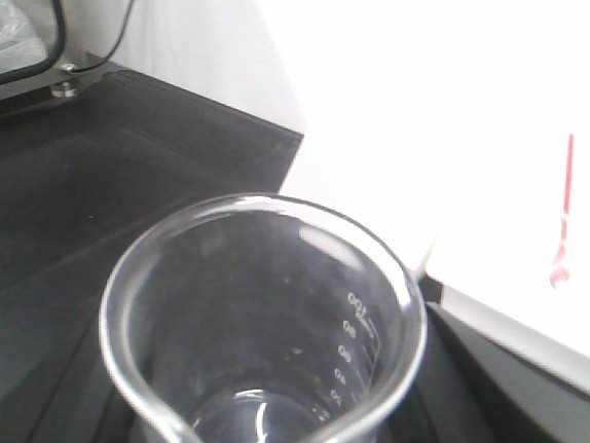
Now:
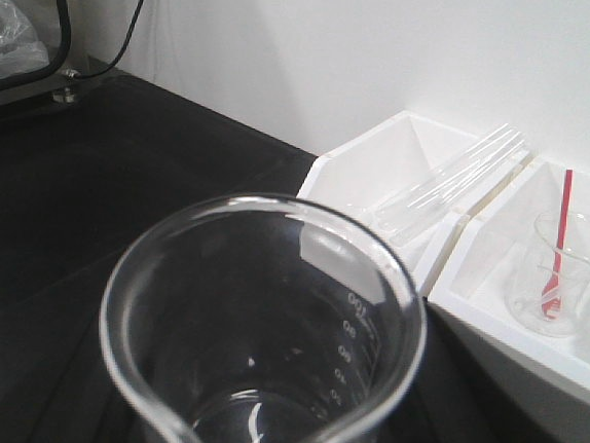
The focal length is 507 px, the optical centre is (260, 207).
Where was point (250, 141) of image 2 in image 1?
[249, 128]
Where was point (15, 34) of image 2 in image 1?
[13, 31]
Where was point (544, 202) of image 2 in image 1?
[547, 171]
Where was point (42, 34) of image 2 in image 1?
[41, 31]
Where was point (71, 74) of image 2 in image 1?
[68, 68]
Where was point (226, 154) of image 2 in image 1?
[225, 141]
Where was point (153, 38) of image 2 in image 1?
[150, 30]
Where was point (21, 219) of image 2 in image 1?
[17, 208]
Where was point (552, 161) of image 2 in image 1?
[554, 128]
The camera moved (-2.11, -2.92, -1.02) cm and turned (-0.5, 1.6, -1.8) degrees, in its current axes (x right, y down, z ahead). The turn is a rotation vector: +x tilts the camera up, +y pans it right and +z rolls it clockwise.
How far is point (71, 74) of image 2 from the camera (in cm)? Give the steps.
In image 1: (68, 68)
Lens distortion: small
Without the rotation = (68, 68) rotated by (0.5, -1.6, 1.8) degrees = (56, 55)
Parallax in y = 55 - 74 = -19 px
Pixels from centre = 55 - 207 = -152 px
Depth = (focal length × move down - pixels from centre × move ahead) / parallax = (507 × (-2.92) - (-152) × (-1.02)) / (-19) = (-1480.44 - 155.04) / (-19) = -1635.48 / (-19) = 86.1 cm
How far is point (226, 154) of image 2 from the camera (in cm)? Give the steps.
In image 1: (225, 141)
Lens distortion: small
Without the rotation = (225, 141) rotated by (0.5, -1.6, 1.8) degrees = (213, 135)
Parallax in y = 135 - 154 = -19 px
Pixels from centre = 135 - 207 = -72 px
Depth = (focal length × move down - pixels from centre × move ahead) / parallax = (507 × (-2.92) - (-72) × (-1.02)) / (-19) = (-1480.44 - 73.44) / (-19) = -1553.88 / (-19) = 81.8 cm
